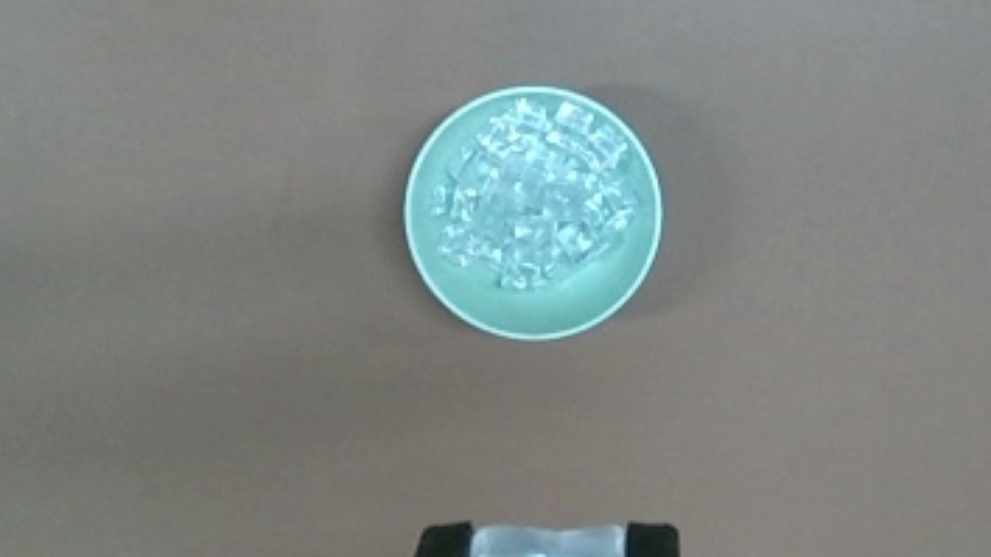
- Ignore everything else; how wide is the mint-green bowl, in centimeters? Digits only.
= 13.7
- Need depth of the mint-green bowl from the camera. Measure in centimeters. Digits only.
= 59.5
